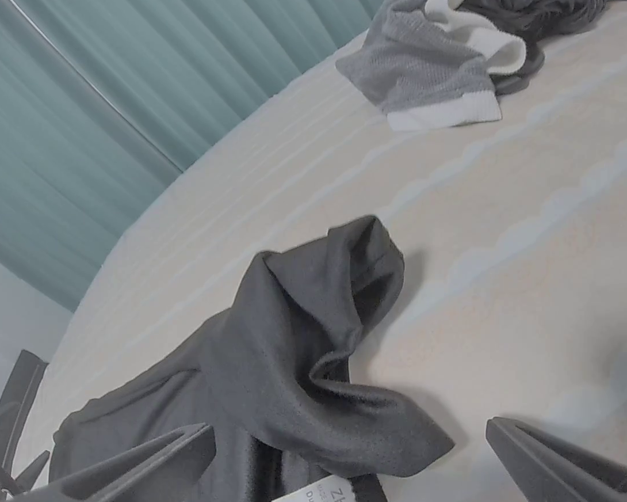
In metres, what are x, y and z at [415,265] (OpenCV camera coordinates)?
(0.054, 0.007, 0.151)

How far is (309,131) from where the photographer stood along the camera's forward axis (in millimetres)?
425

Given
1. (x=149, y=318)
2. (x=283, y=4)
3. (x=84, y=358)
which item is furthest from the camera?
(x=283, y=4)

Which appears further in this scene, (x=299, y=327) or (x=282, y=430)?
(x=299, y=327)

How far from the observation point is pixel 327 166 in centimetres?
30.0

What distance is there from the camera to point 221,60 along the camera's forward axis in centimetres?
124.1

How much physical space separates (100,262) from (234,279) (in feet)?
6.97

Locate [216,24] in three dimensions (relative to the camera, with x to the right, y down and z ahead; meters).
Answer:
(-0.445, -1.009, 1.140)

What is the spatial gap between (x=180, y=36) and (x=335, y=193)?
1431 mm

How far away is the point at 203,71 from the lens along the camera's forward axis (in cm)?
126.2

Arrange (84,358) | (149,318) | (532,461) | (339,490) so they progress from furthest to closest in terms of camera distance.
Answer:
(84,358) > (149,318) > (339,490) > (532,461)

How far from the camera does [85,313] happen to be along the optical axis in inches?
30.91

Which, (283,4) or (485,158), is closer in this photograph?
(485,158)

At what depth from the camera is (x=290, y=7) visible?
3.690ft

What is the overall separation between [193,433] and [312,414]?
0.132ft

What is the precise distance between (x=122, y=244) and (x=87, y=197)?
80.2cm

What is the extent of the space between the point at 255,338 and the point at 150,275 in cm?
43.0

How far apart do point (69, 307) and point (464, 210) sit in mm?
2881

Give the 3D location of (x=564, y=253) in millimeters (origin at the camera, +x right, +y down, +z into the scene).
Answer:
(108, -1, 103)

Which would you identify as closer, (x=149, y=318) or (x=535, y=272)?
(x=535, y=272)

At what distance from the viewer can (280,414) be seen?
10.1 cm

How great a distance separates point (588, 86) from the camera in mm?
150

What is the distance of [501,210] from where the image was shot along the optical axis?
13.8 centimetres
